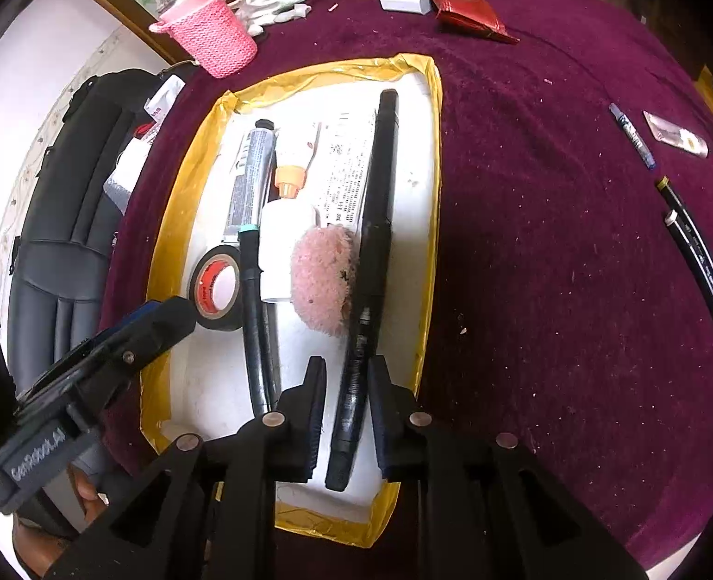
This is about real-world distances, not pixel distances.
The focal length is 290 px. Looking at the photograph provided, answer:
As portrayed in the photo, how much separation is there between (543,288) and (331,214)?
13.7 cm

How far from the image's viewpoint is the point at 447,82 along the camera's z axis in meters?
0.183

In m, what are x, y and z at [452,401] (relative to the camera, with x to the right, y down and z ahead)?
(0.054, 0.062, 0.144)

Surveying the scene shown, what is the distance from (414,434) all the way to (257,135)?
224 millimetres

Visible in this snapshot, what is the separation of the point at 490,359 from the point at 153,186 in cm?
38.2

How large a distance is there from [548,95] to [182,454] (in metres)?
0.314

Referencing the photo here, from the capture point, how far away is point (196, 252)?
20.4 cm

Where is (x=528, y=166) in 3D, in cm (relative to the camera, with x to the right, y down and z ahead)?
(11.8, -8.3, 15.5)

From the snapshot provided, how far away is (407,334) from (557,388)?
0.097 meters

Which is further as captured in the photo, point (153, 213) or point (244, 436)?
point (153, 213)

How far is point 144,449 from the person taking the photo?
0.201 meters

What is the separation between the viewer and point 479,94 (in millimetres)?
174

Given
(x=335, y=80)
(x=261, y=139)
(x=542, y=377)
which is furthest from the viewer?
(x=261, y=139)

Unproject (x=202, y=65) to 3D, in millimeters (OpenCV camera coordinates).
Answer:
(-202, -302, 249)

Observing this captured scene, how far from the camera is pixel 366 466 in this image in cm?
13.8

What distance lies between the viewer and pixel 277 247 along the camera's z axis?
0.154 metres

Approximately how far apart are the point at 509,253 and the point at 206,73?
468mm

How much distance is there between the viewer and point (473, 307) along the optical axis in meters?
0.151

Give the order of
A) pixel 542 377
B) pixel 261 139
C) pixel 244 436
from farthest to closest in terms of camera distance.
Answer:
pixel 261 139 > pixel 542 377 > pixel 244 436

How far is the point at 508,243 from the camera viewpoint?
0.496 ft

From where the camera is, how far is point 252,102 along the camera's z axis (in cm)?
19.3

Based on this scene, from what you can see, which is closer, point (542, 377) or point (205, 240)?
point (542, 377)

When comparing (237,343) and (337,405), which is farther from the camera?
(237,343)
